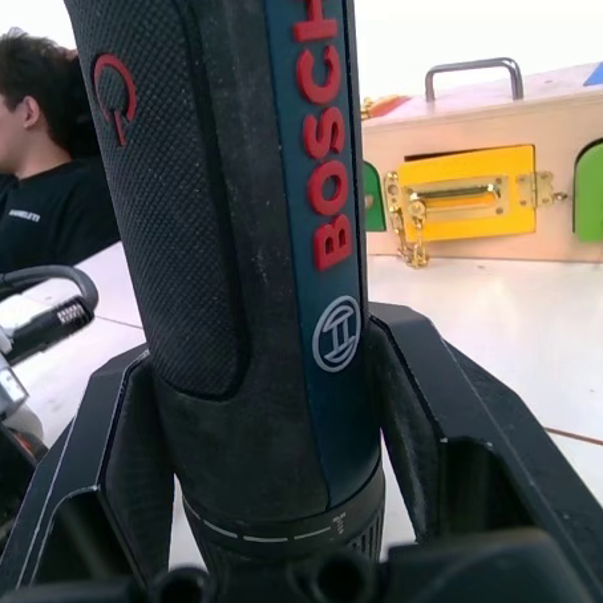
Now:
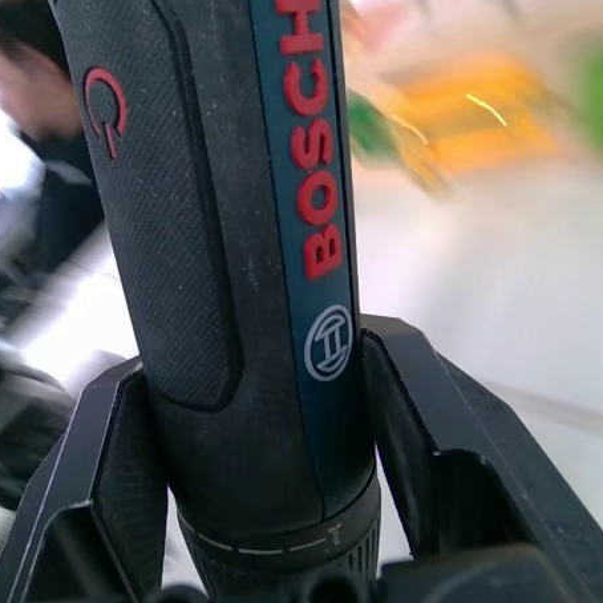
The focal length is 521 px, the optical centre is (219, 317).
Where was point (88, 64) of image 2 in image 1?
on the gripper
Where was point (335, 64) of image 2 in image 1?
on the gripper
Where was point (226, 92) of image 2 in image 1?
moved
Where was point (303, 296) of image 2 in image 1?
on the gripper
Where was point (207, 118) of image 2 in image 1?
moved
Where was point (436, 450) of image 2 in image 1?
on the gripper
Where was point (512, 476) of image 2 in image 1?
on the gripper
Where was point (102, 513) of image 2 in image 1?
on the gripper
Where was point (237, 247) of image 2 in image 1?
moved
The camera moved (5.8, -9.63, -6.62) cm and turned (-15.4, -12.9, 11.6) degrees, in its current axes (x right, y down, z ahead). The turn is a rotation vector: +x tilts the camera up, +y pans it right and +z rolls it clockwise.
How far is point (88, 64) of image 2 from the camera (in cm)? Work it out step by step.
Same point in image 1: it moves with the camera, so can't triangulate
Depth by eye ≈ 6.4 cm
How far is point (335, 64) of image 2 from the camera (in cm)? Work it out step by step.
Same point in image 1: it moves with the camera, so can't triangulate
Depth by eye ≈ 6.3 cm
